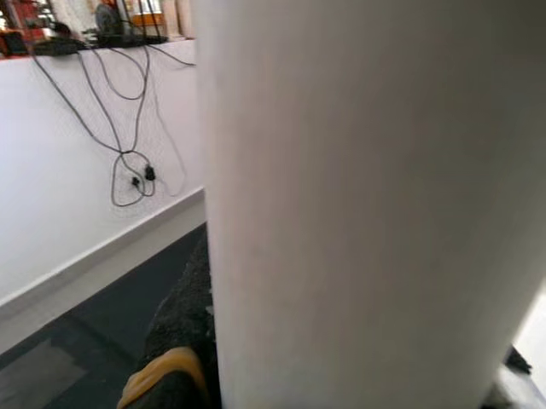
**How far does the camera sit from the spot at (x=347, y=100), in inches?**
Approx. 1.5in

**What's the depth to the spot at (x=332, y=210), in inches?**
Approx. 1.7in

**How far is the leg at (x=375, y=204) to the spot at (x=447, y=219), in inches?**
Approx. 0.4in

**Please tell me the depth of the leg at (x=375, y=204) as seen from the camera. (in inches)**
Approx. 1.7in

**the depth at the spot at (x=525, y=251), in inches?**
Approx. 1.7in

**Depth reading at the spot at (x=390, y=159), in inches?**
Approx. 1.6in

